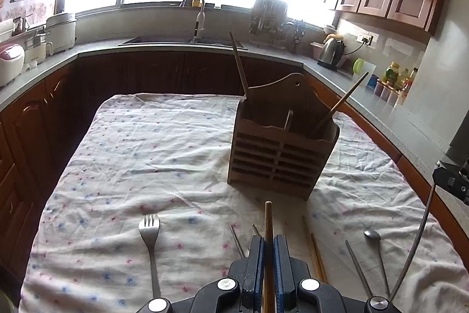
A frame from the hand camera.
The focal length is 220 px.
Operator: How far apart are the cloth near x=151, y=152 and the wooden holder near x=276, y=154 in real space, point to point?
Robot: Estimated: 23.4 centimeters.
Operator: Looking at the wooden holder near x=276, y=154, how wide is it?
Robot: I'd put it at 14.4 centimeters.
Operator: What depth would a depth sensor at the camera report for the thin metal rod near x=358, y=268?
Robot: The depth is 29.5 centimeters.
